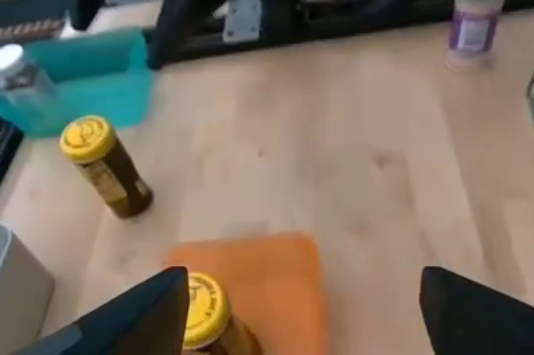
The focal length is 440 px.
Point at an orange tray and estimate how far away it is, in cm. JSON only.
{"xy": [265, 268], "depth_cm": 37.1}
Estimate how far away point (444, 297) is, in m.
0.093
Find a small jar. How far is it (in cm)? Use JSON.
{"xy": [221, 344], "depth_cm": 28.1}
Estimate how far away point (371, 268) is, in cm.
38.4
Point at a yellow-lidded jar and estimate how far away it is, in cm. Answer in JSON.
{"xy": [92, 145], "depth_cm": 38.7}
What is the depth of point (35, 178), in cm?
53.8
